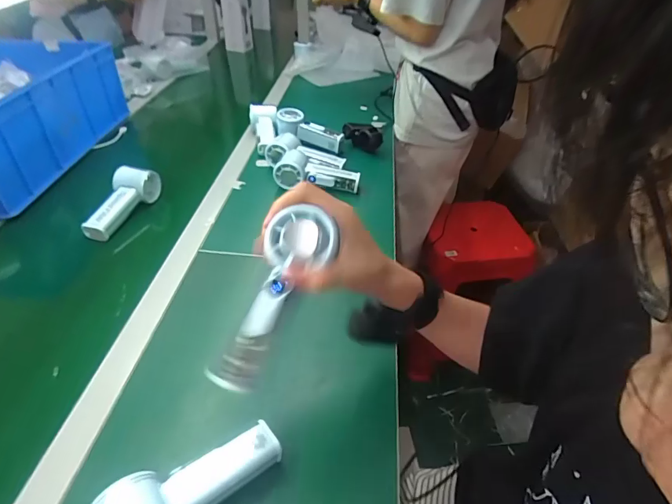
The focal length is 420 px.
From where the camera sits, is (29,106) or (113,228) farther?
(29,106)

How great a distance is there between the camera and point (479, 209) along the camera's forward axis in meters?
1.29

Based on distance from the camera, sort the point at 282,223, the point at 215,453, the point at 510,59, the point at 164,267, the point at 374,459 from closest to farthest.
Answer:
the point at 282,223, the point at 215,453, the point at 374,459, the point at 164,267, the point at 510,59

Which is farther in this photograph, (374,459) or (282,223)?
(374,459)

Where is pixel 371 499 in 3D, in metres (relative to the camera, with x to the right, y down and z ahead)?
(0.036, 0.251, 0.427)

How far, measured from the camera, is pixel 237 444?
1.260 feet

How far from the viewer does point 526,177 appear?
141.6 cm

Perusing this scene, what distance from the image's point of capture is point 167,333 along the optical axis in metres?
0.53

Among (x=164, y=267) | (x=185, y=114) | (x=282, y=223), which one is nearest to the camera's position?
(x=282, y=223)

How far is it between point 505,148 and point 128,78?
1122 millimetres

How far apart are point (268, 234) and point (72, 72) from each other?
2.511 feet

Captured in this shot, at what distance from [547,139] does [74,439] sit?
140.8 centimetres

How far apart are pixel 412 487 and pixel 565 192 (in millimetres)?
1268

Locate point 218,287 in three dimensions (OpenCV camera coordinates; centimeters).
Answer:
(-16.2, 4.8, 57.7)

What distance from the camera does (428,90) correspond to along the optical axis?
3.107ft

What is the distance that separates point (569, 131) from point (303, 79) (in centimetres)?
85.0

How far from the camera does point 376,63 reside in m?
1.27

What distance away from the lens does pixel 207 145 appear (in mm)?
1706

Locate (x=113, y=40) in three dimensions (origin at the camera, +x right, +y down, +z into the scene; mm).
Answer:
(-762, -725, 1444)

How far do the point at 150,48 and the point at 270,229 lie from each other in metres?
1.54

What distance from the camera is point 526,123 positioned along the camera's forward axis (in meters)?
1.26

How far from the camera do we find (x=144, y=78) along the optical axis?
120.7 cm
